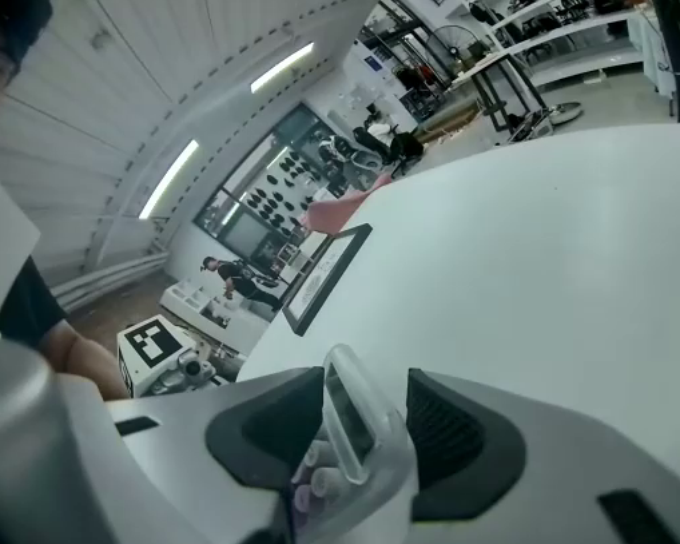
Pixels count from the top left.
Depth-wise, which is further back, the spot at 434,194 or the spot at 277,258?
The spot at 277,258.
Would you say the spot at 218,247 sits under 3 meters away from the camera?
No.
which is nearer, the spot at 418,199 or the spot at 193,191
The spot at 418,199.
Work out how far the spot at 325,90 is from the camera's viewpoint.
3.78 meters.
